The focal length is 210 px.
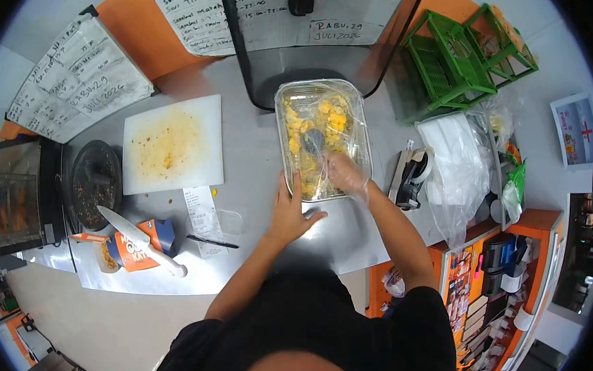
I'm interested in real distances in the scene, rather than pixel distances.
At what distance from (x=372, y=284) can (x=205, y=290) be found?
1.18 m

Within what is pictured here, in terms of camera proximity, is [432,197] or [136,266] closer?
[136,266]

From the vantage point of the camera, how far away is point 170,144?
1.636 feet

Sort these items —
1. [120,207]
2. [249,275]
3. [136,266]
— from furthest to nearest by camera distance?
[120,207] > [136,266] > [249,275]

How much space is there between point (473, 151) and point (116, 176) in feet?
3.69

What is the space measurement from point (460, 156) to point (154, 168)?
0.96m

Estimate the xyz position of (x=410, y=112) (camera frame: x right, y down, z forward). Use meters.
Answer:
(0.425, -0.273, 0.670)

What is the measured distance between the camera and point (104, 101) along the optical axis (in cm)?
41.9

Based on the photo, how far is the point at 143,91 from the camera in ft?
1.54

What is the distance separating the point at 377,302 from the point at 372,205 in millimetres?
1261

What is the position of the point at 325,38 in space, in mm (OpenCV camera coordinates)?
(92, -446, 525)

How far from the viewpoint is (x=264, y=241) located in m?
0.44

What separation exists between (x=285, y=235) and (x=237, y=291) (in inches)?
6.20

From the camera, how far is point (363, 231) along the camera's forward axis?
1.857 ft

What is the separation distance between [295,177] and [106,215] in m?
0.56

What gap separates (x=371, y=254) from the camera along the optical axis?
1.842 ft

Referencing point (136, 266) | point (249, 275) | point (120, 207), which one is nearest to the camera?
point (249, 275)

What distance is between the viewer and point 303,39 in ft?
1.66

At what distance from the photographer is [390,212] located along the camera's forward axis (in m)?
0.39

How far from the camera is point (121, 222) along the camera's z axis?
0.42 m

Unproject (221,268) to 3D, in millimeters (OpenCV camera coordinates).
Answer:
(-204, 226, 520)

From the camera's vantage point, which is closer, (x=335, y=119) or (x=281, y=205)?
(x=281, y=205)
